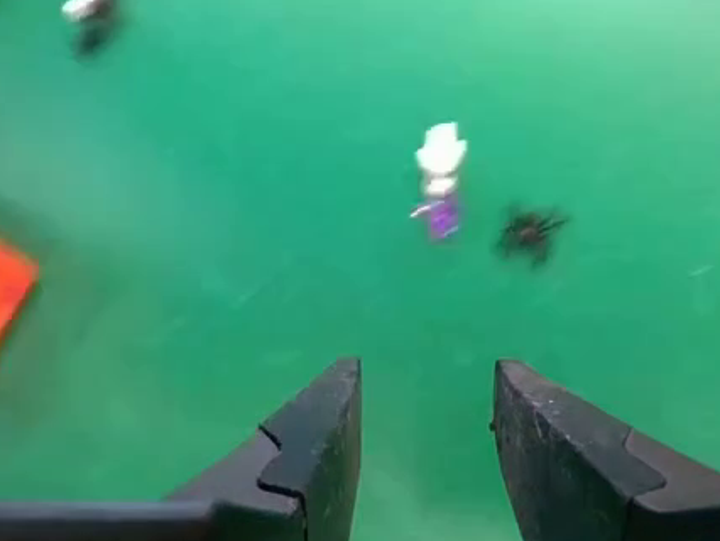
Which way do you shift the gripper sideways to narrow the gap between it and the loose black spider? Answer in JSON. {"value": "right"}
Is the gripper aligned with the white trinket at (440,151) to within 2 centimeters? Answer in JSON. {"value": false}
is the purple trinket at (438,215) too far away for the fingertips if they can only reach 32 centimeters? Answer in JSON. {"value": false}
